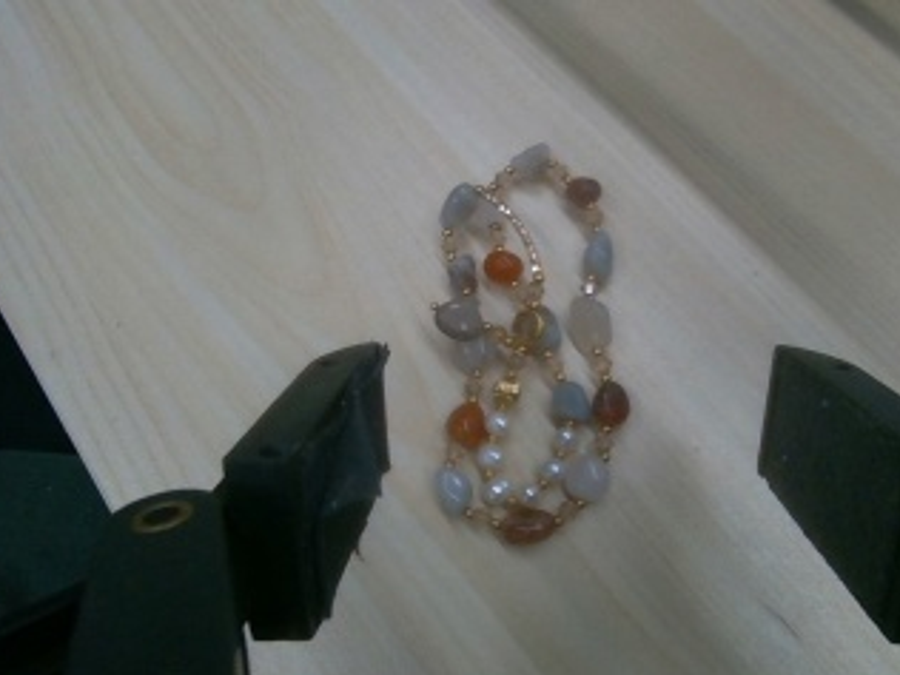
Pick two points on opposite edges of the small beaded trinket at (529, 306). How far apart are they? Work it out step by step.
Actual size ≈ 9.1 cm
Opposite edges: (527, 149), (534, 542)
Size in pixels = √((534 - 527)² + (542 - 149)²) = 393 px
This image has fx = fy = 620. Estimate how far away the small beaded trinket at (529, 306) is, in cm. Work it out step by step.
Depth = focal length · actual size / size in pixels = 620 · 9.1 / 393 = 14.4 cm
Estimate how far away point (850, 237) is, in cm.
14.6
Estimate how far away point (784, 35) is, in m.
0.166
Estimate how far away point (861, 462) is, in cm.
7.5
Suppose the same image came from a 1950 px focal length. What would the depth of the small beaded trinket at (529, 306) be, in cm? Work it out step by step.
Depth = focal length · actual size / size in pixels = 1950 · 9.1 / 393 = 45.2 cm
